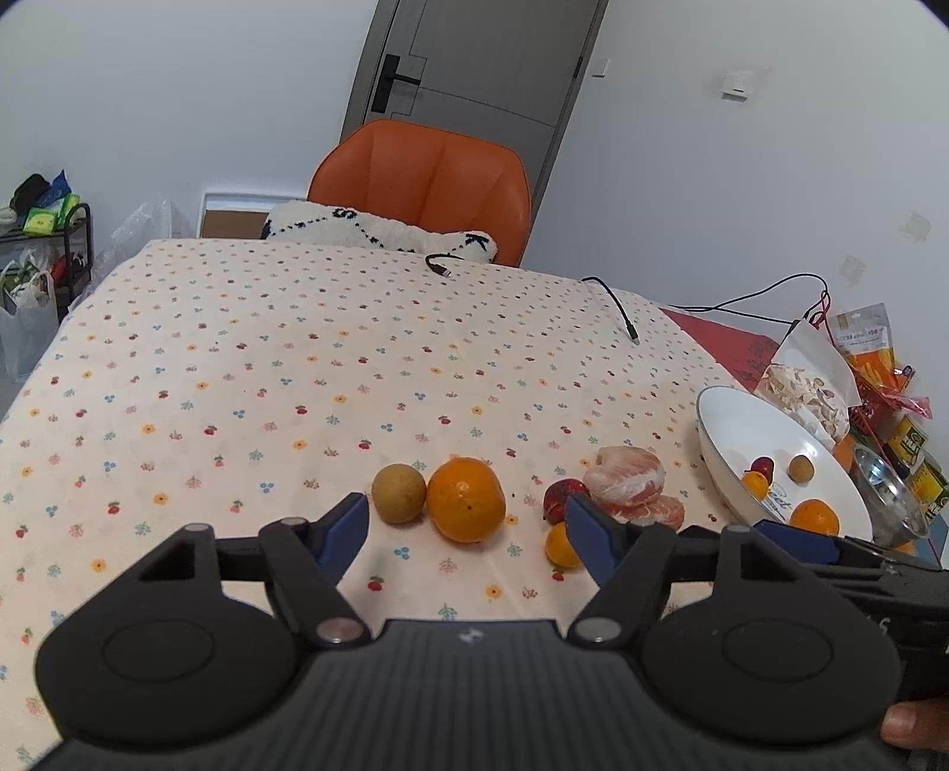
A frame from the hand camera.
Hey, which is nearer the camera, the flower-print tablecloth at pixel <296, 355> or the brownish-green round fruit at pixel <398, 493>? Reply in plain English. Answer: Of the flower-print tablecloth at pixel <296, 355> and the brownish-green round fruit at pixel <398, 493>, the lower depth value goes to the brownish-green round fruit.
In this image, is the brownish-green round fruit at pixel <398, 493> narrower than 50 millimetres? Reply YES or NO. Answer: YES
